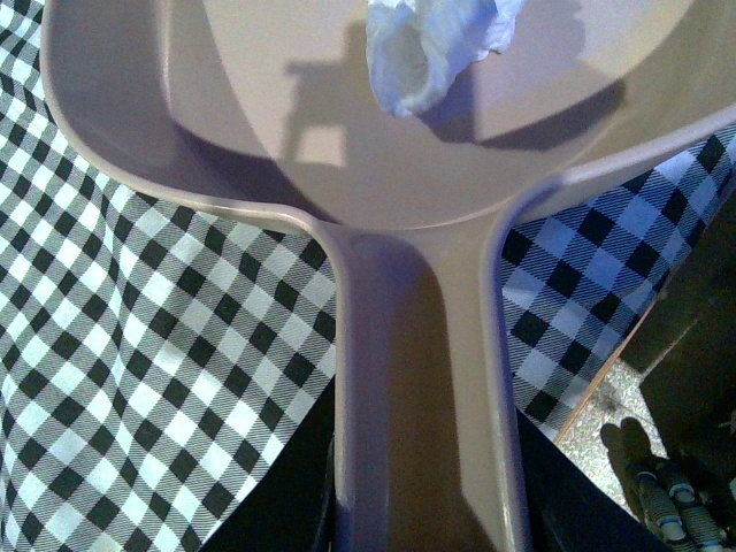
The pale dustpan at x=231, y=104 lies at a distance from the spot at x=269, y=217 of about 109 millimeters.
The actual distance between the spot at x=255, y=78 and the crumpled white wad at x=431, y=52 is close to 70 millimeters.
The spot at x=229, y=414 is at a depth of 177 millimeters.
